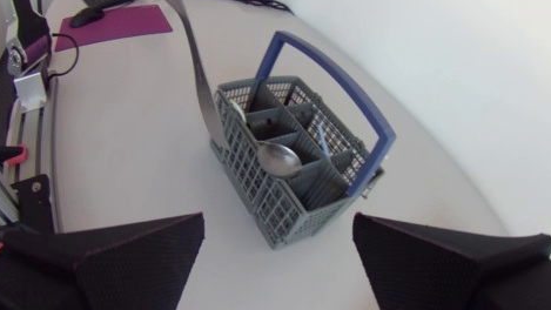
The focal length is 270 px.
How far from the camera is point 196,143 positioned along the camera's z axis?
0.432m

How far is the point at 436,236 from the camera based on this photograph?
62 millimetres

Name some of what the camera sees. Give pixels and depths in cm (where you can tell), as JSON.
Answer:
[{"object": "spoon", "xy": [189, 40]}, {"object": "basket", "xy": [316, 193], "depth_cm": 35.3}]

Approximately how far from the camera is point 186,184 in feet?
1.235

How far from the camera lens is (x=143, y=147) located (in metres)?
0.394

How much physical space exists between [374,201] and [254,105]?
0.905 ft

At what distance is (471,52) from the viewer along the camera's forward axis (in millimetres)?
543

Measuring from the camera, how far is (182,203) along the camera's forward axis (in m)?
0.355

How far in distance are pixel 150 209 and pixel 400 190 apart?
1.512ft

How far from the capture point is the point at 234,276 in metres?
0.311

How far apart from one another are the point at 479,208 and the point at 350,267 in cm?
48.6

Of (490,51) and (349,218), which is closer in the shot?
(349,218)

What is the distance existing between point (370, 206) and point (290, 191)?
241 mm

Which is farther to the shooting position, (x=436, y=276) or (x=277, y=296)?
(x=277, y=296)

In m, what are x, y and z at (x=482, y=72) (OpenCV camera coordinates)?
(0.556, -0.222, 0.535)

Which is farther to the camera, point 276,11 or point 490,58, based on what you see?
point 276,11

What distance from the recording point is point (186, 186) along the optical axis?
37.5 centimetres

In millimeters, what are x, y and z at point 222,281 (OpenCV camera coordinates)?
(-66, 157, 302)
